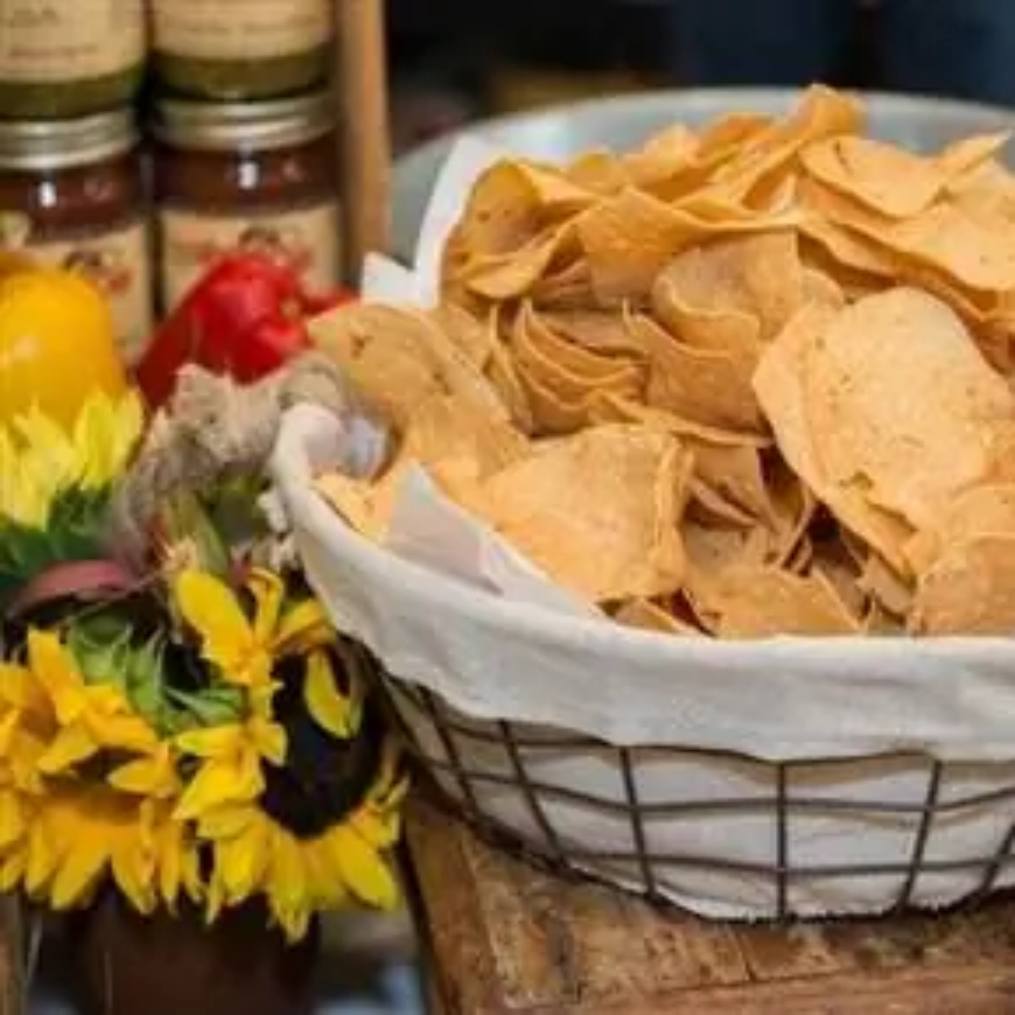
**In the real world, how wide is the glass jar at (246, 187)?**
0.08 m

**closer to camera: the red bell pepper at (232, 327) or the wire basket?**
the wire basket

**If you stretched a string from the white cloth liner at (789, 687) straight to the red bell pepper at (232, 327), how long would it be?**
0.47 m

